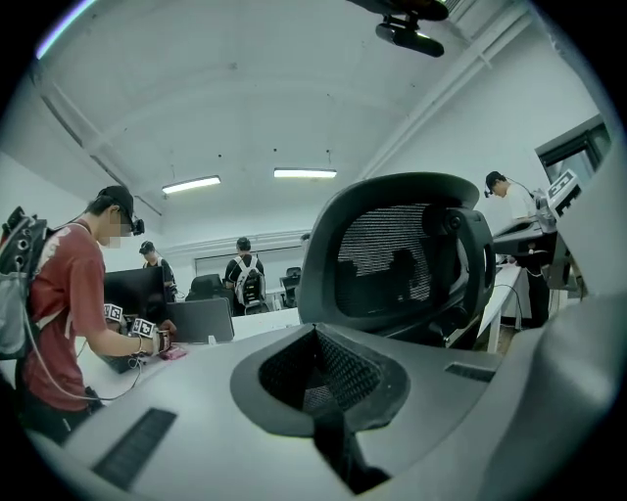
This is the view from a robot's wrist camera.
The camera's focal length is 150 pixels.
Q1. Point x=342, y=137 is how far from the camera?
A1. 8.1 ft.

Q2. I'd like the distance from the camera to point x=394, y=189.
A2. 0.4 ft.

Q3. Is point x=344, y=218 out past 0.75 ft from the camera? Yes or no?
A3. No.

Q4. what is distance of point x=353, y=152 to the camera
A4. 9.5 ft.

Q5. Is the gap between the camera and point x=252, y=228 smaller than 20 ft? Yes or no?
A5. Yes.

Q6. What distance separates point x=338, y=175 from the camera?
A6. 12.0 ft.

